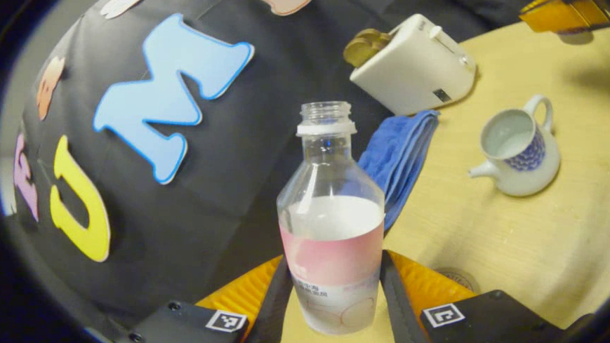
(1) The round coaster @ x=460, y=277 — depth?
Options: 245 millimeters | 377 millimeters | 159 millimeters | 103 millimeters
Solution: 159 millimeters
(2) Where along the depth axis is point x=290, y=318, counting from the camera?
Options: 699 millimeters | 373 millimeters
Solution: 373 millimeters
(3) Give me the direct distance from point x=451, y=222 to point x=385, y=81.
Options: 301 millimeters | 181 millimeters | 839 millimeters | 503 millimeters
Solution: 301 millimeters
